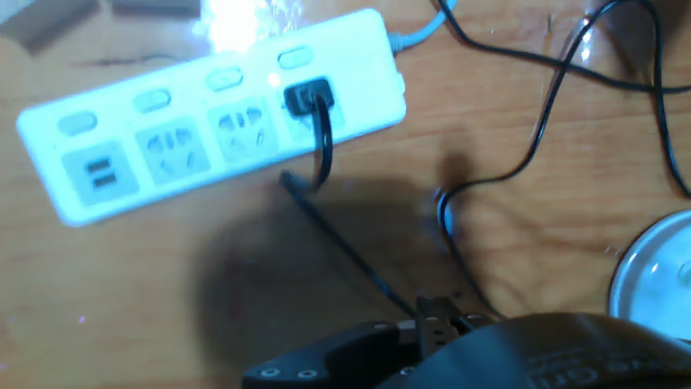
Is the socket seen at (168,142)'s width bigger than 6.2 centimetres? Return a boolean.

false

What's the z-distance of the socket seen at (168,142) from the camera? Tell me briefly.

The socket seen at (168,142) sits 0.28 metres from the camera.

